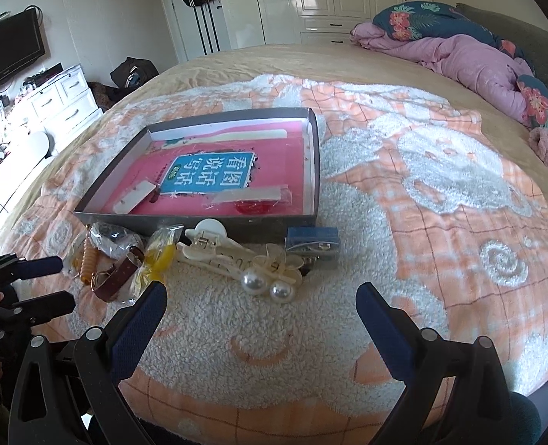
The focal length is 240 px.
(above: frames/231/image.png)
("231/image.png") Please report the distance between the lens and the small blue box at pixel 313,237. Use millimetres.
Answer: around 182 millimeters
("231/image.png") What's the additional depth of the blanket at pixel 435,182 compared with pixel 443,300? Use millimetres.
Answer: around 100 millimeters
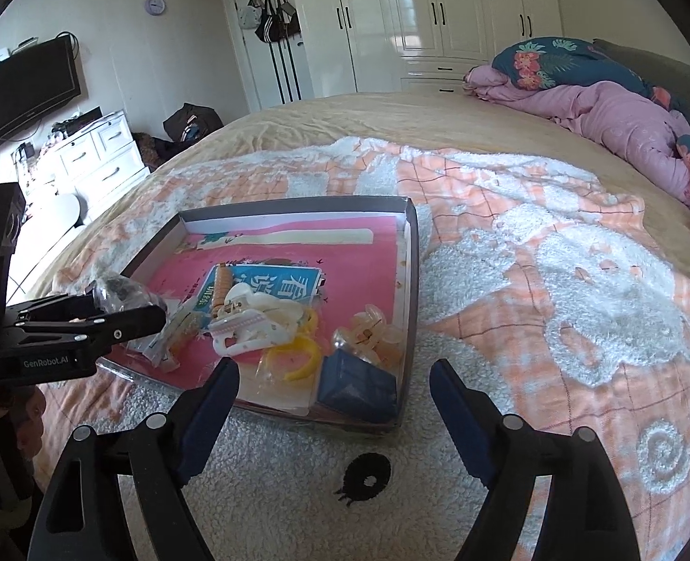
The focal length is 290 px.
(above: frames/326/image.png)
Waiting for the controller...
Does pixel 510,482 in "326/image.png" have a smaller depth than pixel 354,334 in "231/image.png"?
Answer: yes
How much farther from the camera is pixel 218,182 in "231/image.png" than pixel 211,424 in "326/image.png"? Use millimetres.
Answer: 206 millimeters
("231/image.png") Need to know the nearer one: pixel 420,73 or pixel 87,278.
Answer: pixel 87,278
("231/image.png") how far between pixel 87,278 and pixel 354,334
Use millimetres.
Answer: around 268 millimeters
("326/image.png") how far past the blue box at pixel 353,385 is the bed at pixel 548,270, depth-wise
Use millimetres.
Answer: around 99 millimeters
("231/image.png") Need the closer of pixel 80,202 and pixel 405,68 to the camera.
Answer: pixel 80,202
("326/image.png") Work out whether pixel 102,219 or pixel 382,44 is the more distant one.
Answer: pixel 382,44
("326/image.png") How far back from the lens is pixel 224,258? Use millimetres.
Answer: around 297 millimeters
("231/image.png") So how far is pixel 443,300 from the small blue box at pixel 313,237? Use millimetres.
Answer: around 125 millimeters
